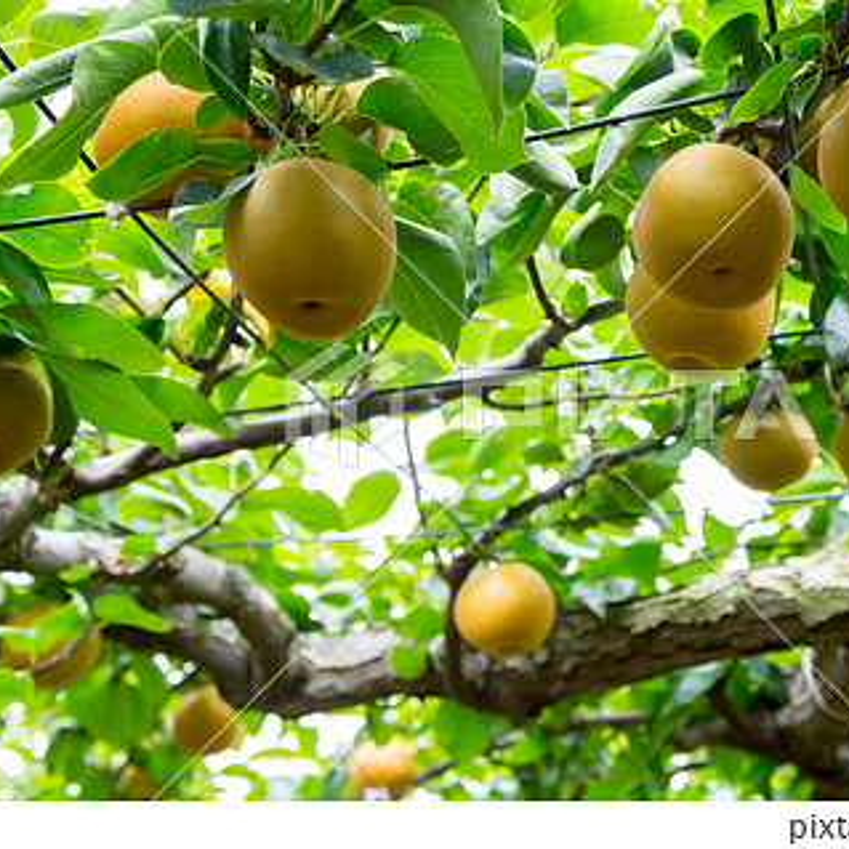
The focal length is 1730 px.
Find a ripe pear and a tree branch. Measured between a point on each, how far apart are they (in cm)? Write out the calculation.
Ripe pear: pixel (312, 246), depth: about 85.8 cm
Tree branch: pixel (320, 419), depth: about 139.3 cm
Offset in the image plane: about 10.7 cm
Depth offset = 139.3 - 85.8 = 53.5 cm
Total distance = sqrt(offset in the image plane^2 + depth offset^2) = sqrt(10.7^2 + 53.5^2) = 54.6 cm
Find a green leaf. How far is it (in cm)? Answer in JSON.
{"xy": [67, 59], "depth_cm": 88.8}
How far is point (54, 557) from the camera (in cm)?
168.2
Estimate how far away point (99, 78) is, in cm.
86.2
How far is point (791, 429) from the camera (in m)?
1.280
